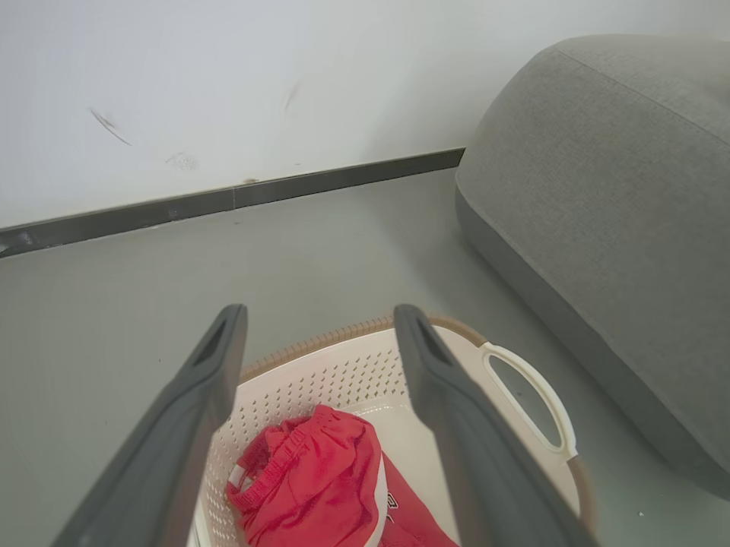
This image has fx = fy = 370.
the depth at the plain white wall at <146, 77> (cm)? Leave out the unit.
41.7
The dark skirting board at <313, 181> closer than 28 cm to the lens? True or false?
False
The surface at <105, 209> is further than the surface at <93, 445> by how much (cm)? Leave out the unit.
15.4
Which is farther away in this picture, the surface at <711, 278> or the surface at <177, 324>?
surface at <177, 324>
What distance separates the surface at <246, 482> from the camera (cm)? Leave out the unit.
33.5
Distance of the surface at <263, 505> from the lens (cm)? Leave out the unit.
30.3
